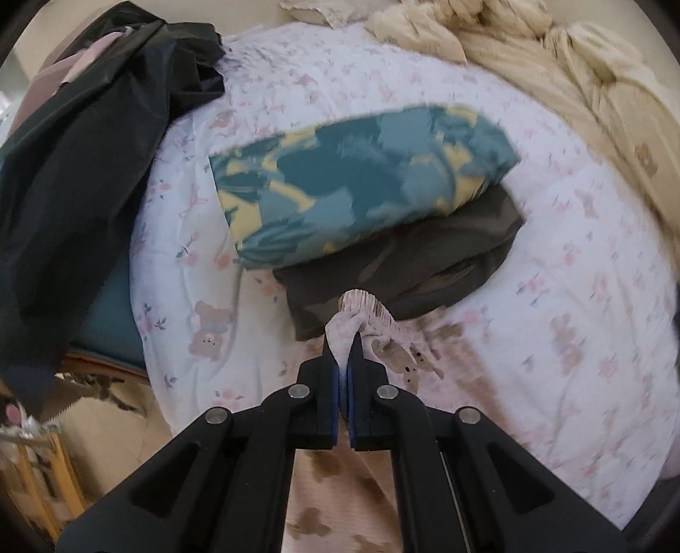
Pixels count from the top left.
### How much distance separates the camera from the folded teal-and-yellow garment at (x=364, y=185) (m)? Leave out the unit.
0.204

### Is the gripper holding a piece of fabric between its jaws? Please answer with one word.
Yes

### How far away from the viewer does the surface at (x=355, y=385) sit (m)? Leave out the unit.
0.080

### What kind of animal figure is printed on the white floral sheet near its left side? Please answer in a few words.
A teddy bear

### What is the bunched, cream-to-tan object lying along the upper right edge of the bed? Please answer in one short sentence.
It is a crumpled piece of fabric resembling a blanket.

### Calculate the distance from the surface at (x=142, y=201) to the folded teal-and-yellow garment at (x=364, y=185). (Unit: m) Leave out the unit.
0.329

